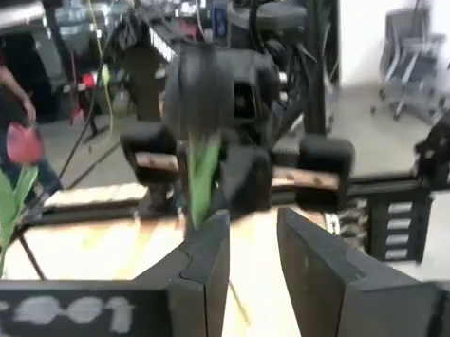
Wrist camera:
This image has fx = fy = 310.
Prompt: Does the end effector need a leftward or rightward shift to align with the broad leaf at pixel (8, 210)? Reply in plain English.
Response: Aligning the TCP with the broad leaf at pixel (8, 210) requires a shift to the left.

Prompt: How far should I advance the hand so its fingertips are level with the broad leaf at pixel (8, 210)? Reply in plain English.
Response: Along the tool axis, the broad leaf at pixel (8, 210) sits beyond the tool tip by 0.233 m.

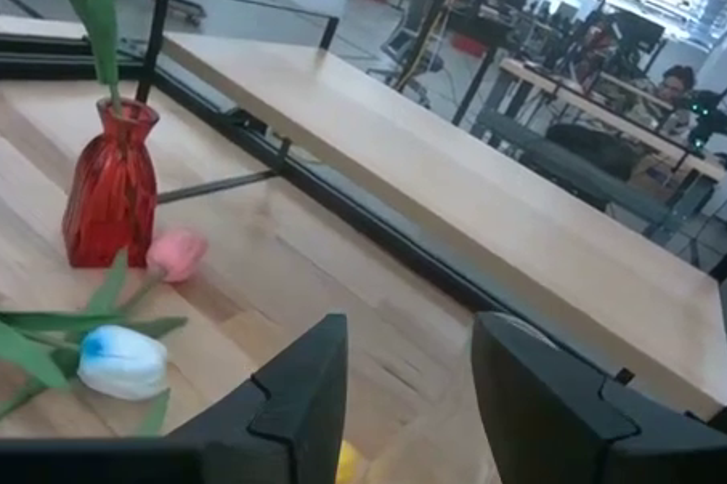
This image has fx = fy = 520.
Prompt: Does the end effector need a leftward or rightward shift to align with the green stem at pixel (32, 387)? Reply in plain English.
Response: Aligning the TCP with the green stem at pixel (32, 387) requires a shift to the left.

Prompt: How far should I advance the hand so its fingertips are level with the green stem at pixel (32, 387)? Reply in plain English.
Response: Along the tool axis, the green stem at pixel (32, 387) sits beyond the tool tip by 0.127 m.

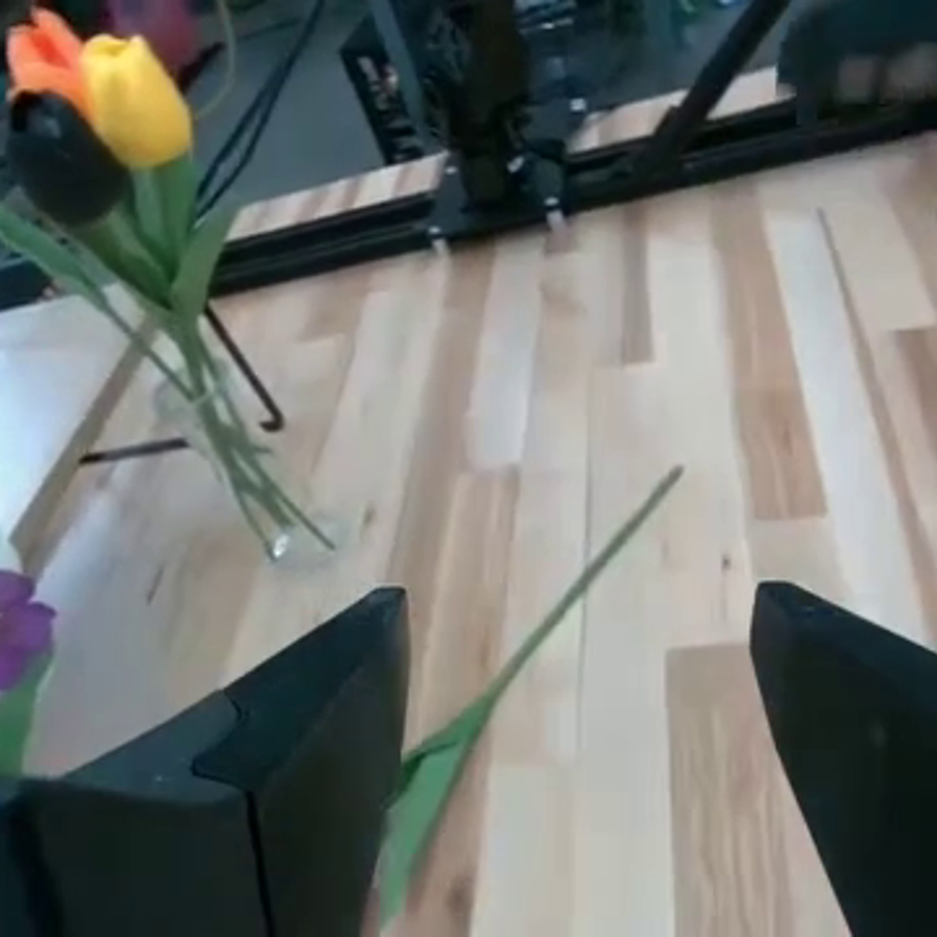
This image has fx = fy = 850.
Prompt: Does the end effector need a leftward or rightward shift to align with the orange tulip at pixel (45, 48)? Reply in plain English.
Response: Aligning the TCP with the orange tulip at pixel (45, 48) requires a shift to the left.

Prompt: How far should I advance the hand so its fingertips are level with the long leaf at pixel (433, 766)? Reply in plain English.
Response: Along the tool axis, the long leaf at pixel (433, 766) sits beyond the tool tip by 0.247 m.

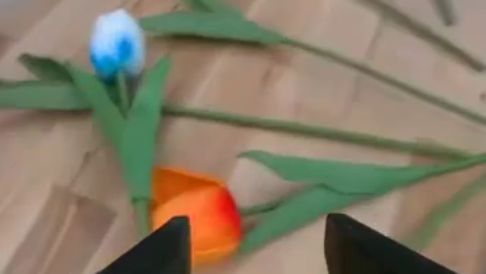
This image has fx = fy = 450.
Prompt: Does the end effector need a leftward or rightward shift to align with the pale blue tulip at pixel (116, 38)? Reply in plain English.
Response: Aligning the TCP with the pale blue tulip at pixel (116, 38) requires a shift to the left.

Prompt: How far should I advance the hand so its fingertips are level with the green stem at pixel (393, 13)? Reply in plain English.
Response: Along the tool axis, the green stem at pixel (393, 13) sits beyond the tool tip by 0.243 m.

